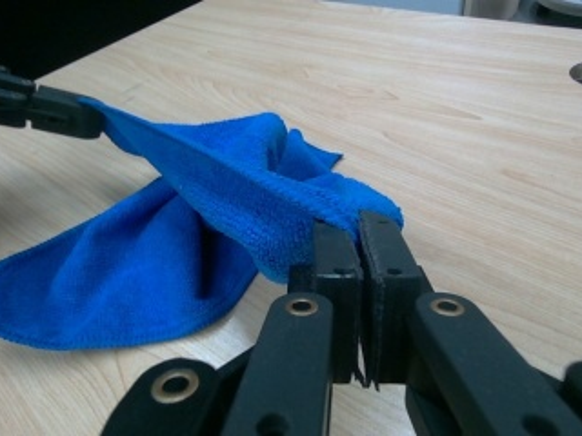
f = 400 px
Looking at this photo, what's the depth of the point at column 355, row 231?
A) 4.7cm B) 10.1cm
B) 10.1cm
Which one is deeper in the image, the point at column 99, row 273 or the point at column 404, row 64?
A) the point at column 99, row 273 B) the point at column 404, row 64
B) the point at column 404, row 64
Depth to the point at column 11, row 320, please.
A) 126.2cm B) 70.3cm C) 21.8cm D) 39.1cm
C) 21.8cm
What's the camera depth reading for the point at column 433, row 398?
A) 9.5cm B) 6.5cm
B) 6.5cm
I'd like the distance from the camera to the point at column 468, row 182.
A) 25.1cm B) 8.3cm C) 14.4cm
A) 25.1cm
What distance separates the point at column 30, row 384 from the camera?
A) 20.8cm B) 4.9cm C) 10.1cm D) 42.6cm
A) 20.8cm
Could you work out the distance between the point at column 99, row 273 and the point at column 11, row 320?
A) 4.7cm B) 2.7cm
A) 4.7cm
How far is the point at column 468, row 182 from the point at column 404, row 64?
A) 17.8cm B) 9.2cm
A) 17.8cm
